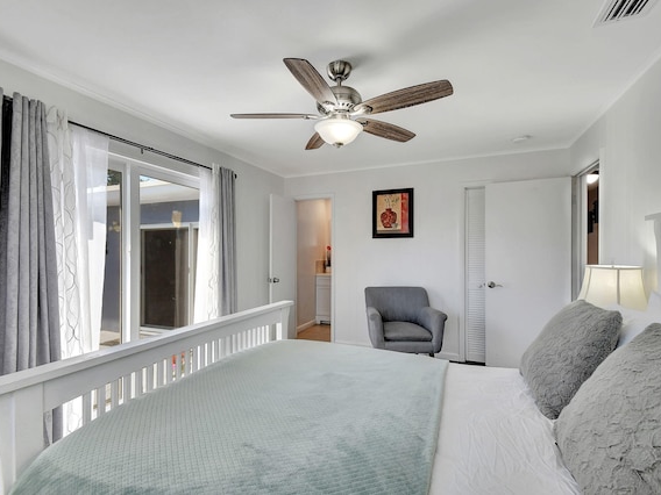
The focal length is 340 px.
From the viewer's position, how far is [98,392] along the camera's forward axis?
4.21ft

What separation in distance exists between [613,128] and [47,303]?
3779mm

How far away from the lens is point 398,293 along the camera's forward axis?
3.84 meters

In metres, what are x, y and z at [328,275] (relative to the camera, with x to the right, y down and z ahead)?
(-0.04, 0.51, 6.03)

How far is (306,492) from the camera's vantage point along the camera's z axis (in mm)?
775

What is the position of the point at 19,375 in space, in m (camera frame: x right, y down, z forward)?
(-0.97, 0.40, 1.02)

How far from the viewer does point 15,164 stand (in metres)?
1.69

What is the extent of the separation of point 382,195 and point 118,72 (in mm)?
2915

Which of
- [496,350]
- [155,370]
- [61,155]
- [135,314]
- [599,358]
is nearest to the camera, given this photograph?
[599,358]

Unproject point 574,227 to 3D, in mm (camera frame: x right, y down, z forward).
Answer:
(2398, -200, 3418)

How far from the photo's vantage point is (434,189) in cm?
393

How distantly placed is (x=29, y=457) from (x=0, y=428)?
0.13m

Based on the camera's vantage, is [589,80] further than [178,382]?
Yes

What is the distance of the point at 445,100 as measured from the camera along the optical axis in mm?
2364

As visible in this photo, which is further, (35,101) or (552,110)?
(552,110)

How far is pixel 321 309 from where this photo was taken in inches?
234

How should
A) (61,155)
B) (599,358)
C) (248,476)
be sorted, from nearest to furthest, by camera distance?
(248,476), (599,358), (61,155)

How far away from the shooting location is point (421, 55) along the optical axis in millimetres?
1812

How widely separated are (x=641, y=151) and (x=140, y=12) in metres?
2.77

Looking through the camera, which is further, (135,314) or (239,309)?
(239,309)

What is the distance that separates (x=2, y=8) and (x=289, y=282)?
3476 millimetres

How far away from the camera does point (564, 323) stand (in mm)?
1413

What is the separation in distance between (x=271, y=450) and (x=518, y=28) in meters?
2.03
